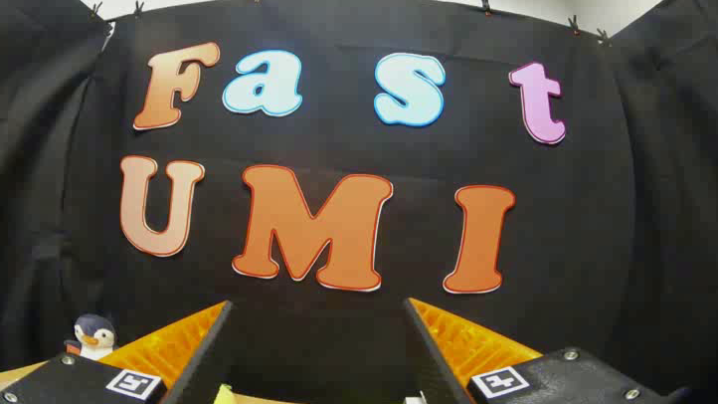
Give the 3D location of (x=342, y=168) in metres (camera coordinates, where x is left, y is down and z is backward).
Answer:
(0.036, -0.085, -0.727)

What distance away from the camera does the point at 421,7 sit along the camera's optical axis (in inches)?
30.61

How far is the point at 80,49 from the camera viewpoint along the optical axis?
2.365ft

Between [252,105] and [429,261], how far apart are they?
600 millimetres

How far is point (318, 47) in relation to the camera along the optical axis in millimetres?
766

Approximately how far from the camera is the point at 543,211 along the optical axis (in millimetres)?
708

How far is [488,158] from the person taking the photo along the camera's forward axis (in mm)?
724

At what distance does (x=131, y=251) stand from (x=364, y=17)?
39.10 inches

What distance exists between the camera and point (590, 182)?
28.15 inches

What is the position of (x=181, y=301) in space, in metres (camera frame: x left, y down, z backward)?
(0.436, 0.301, -0.705)

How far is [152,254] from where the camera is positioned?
2.372 feet

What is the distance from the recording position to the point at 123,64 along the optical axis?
0.787 meters

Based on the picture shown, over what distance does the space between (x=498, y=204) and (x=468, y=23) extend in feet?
1.928

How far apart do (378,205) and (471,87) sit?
41.7 cm
